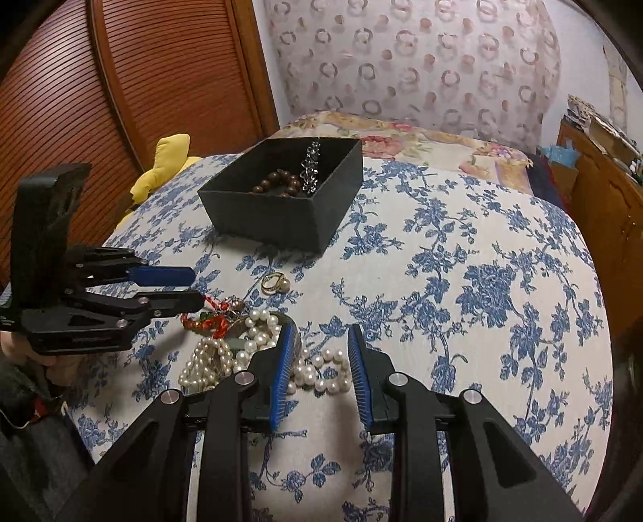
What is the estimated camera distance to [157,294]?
0.147m

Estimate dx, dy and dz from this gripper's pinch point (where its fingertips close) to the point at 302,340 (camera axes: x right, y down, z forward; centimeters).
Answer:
(-1.3, 1.1, 3.5)

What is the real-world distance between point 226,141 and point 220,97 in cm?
23.5

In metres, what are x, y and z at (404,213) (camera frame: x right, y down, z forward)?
(0.085, -0.058, 0.234)

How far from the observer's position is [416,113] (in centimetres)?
155.9

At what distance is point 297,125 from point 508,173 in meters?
1.080

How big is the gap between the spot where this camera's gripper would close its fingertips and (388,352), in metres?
0.050

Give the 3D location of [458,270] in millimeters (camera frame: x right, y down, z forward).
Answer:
(114, -1, 181)

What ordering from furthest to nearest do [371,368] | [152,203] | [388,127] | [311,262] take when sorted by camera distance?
[388,127] → [152,203] → [311,262] → [371,368]

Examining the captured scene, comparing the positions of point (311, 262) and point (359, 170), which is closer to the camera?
point (311, 262)

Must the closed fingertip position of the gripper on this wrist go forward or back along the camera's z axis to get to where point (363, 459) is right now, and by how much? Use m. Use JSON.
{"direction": "back", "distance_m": 0.021}

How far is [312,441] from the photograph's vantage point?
0.393ft

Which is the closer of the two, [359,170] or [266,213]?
[266,213]

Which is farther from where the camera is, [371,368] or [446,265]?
[446,265]

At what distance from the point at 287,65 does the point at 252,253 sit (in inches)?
88.84

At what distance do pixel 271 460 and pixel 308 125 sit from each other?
4.479 feet

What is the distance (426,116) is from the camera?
1.543m

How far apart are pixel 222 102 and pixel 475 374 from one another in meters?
1.300

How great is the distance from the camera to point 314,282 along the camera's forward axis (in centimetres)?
19.6

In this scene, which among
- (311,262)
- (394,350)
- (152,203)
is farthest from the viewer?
(152,203)

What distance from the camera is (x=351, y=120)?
46.51 inches

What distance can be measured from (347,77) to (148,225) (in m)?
1.986

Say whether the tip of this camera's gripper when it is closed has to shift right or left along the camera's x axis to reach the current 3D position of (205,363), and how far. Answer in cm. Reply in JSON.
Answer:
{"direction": "left", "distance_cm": 7.6}

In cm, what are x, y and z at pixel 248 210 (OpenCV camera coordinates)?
(-6.2, -5.2, 20.3)

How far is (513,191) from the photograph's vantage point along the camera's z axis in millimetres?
241

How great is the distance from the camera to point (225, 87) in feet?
2.902

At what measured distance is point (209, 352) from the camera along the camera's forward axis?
5.70 inches
